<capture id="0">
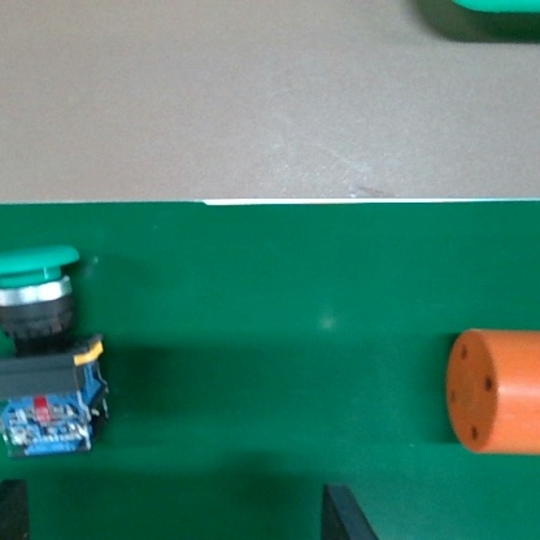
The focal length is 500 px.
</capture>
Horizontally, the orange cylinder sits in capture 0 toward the right.
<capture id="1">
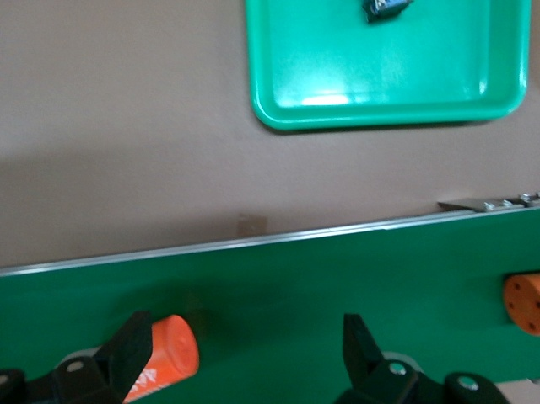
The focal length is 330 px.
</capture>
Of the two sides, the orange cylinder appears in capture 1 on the right.
